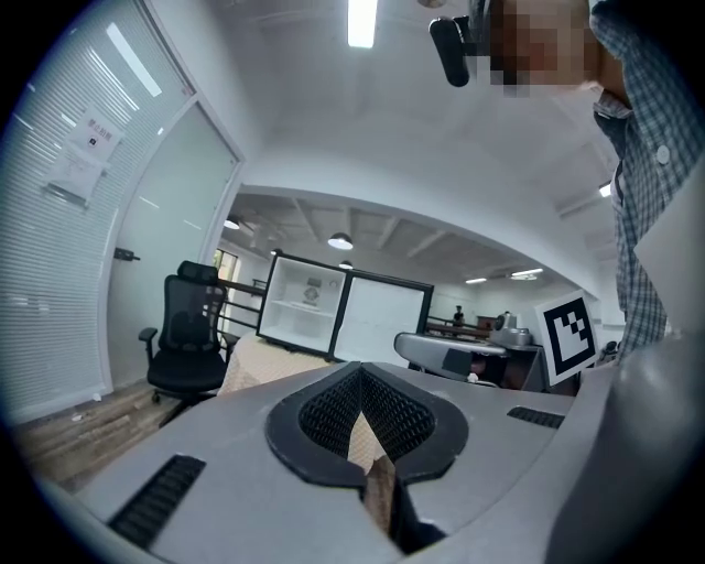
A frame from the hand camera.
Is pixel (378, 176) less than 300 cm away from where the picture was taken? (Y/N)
Y.
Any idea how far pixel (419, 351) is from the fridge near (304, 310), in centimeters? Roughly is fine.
78 cm.
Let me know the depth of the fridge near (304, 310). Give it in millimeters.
845 mm.
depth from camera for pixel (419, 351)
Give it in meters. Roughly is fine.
0.14 m.
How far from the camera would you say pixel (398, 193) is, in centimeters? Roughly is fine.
170 cm.
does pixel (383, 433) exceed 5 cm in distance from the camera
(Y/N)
Y.
